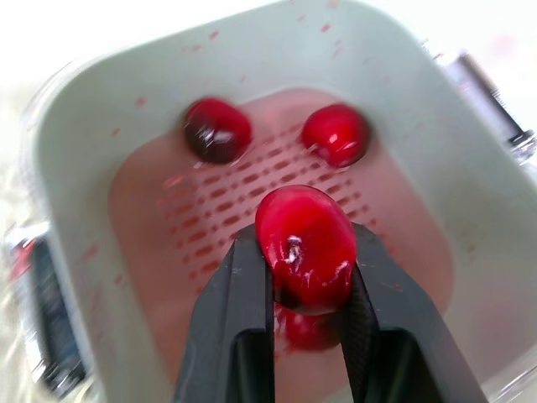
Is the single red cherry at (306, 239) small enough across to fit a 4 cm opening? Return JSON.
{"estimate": true}
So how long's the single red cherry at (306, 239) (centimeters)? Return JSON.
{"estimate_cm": 3.1}
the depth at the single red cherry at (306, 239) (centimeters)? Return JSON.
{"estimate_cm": 7.0}
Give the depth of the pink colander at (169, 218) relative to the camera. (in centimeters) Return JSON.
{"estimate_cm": 15.4}
